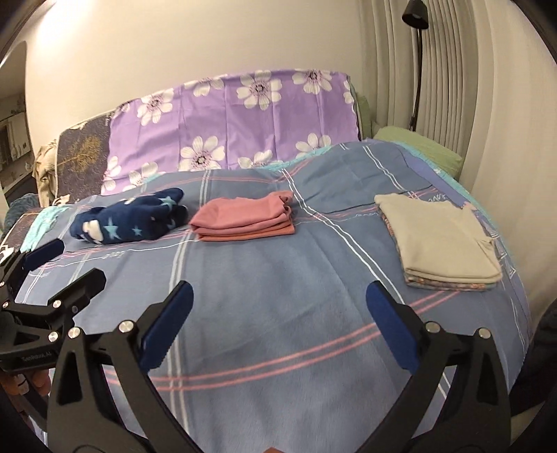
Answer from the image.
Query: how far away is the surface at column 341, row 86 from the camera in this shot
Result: 1043 mm
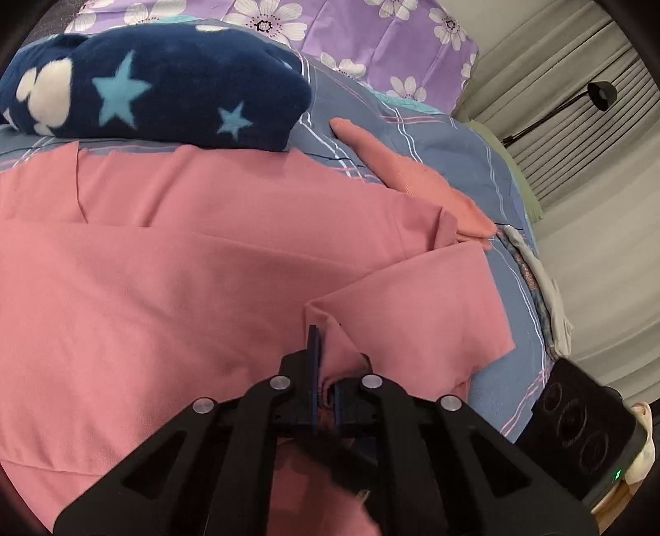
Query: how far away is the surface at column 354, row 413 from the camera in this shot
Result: 71 mm
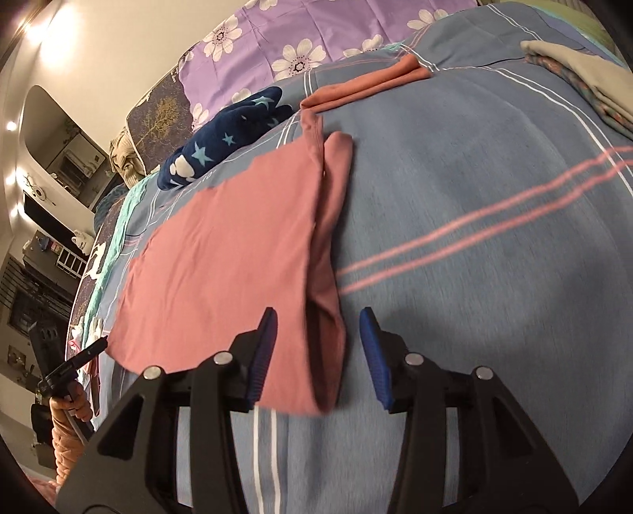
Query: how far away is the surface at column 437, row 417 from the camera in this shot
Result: 48 mm
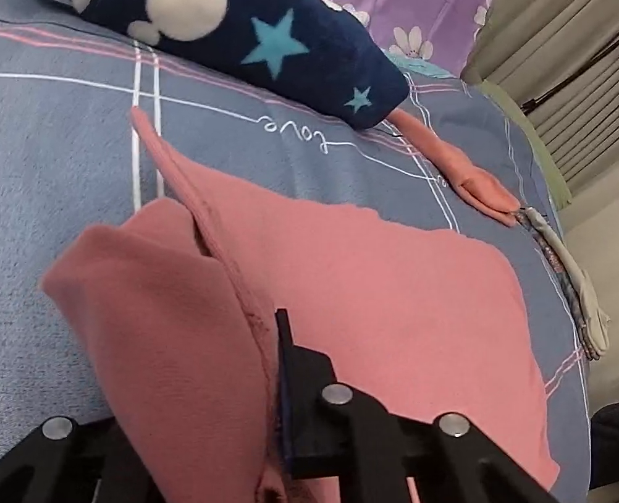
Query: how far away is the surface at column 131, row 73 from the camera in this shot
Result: 199 mm
